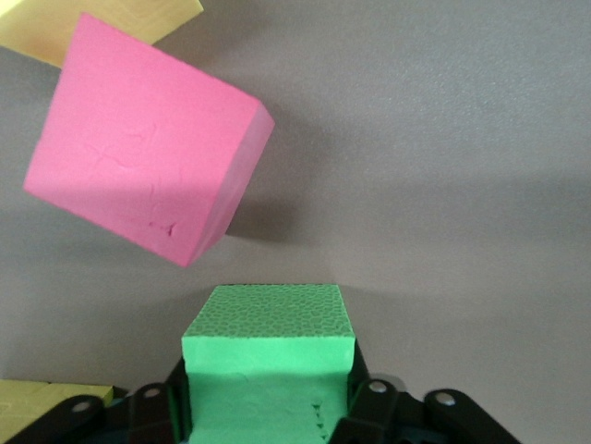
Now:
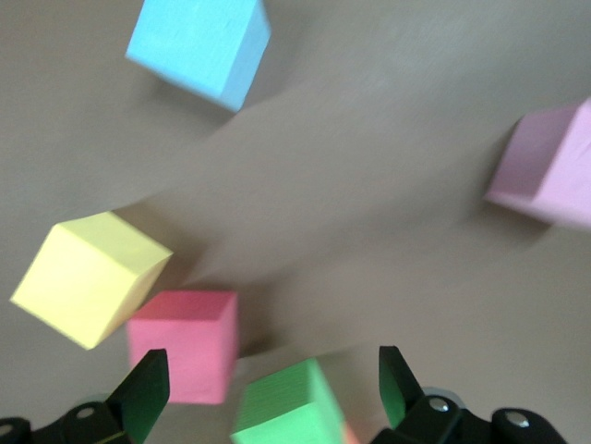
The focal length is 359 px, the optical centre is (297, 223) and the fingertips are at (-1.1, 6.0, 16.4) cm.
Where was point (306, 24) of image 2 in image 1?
out of view
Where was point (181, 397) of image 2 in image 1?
[123, 225]
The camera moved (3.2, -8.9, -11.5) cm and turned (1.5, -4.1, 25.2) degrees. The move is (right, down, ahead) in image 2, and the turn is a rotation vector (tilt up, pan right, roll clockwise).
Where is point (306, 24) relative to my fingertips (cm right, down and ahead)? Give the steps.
In image 1: out of view, so can't triangulate
Estimated depth ≈ 25.7 cm
Right of the camera ≈ 0.6 cm
Down from the camera ≈ -14.4 cm
From the fingertips = (right, down, depth) − fingertips = (0.6, -14.4, 25.7) − (-1.1, 6.0, 16.4) = (1.7, -20.4, 9.3) cm
Would closing now pinch that exact spot? no
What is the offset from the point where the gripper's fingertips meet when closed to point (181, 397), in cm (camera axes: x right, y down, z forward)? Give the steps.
In image 1: (123, 225)
Lens distortion: small
Without the rotation = (123, 225) rotated by (-1.5, 4.1, -25.2) degrees = (171, 300)
Parallax in y = 300 − 397 = -97 px
Pixels from centre = 300 − 223 = 77 px
Depth = (focal length × move down − pixels from centre × move ahead) / parallax = (359 × (-8.9) − 77 × (-11.5)) / (-97) = (-3195.1 − (-885.5)) / (-97) = -2309.6 / (-97) = 23.8 cm
Right of the camera = (x − centre x) × depth / focal length = (181 − 297) × 23.8 / 359 = -7.7 cm
Down from the camera = (y − centre y) × depth / focal length = (397 − 223) × 23.8 / 359 = 11.5 cm
From the fingertips = (right, down, depth) − fingertips = (-7.7, 11.5, 23.8) − (-1.1, 6.0, 16.4) = (-6.6, 5.5, 7.4) cm
Would closing now pinch that exact spot? no
